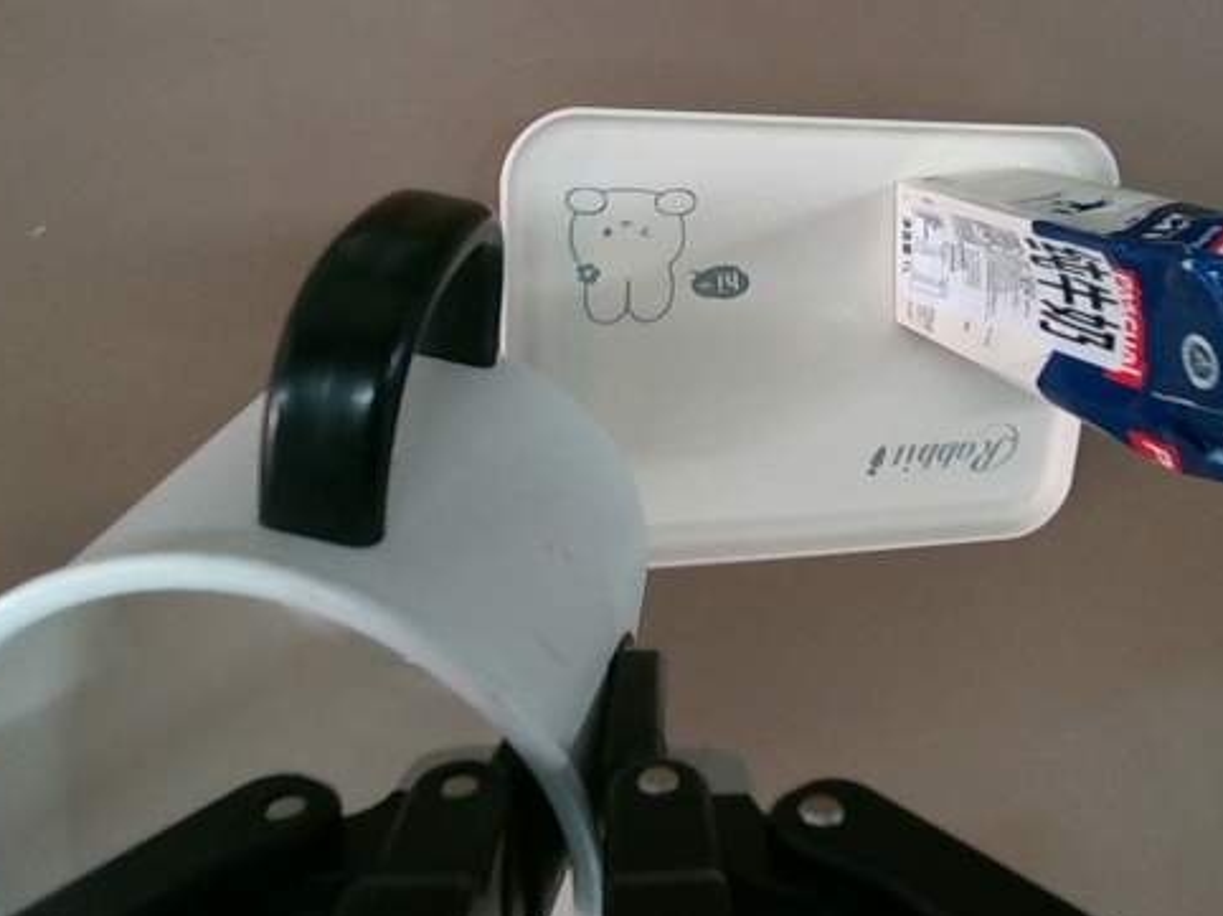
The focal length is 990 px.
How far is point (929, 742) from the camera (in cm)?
56.7
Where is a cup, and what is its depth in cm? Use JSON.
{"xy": [351, 574], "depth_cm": 11.5}
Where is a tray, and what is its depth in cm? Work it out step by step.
Position in the image: (785, 440)
Edge pixels: (794, 557), (811, 121)
Size in pixels = √((811 − 794)² + (557 − 121)²) = 436 px
Real size ≈ 21.9 cm
Distance = focal length × real size / size in pixels = 990 × 21.9 / 436 = 49.7 cm
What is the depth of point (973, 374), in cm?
50.5
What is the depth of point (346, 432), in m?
0.114
